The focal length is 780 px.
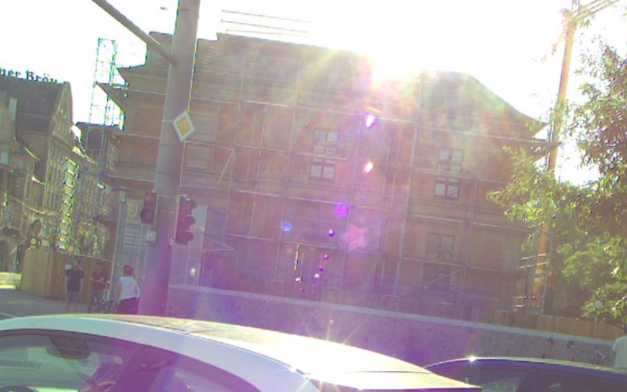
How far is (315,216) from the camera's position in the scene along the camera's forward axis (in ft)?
123

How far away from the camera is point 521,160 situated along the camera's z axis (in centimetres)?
1031

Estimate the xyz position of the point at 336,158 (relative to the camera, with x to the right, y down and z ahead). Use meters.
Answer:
(1.11, -1.61, 36.87)

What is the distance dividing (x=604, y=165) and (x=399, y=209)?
28.9 metres

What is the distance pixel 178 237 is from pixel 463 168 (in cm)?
2687

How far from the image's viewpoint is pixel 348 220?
123ft

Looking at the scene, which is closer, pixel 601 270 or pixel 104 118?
pixel 104 118

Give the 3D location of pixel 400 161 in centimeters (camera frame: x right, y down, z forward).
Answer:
(424, -154, 3881)

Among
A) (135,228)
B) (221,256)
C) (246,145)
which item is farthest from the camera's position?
(246,145)

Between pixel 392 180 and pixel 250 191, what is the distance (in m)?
7.08

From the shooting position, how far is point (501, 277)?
1500 inches

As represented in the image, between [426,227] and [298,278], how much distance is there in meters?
6.73

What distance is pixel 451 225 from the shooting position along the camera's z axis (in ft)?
126

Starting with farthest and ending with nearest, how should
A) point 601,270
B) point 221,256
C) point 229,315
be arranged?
1. point 601,270
2. point 221,256
3. point 229,315

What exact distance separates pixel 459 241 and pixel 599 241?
1157 inches

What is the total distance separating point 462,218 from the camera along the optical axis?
38376 millimetres

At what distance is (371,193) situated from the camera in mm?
37667

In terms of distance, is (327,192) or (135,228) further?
(327,192)

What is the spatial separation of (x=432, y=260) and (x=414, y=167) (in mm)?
4560

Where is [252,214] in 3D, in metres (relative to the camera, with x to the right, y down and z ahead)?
(-2.94, 0.91, 38.38)

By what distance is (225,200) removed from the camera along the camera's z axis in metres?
38.5

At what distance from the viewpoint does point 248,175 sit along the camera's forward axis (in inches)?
1499

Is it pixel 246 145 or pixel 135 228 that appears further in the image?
pixel 246 145
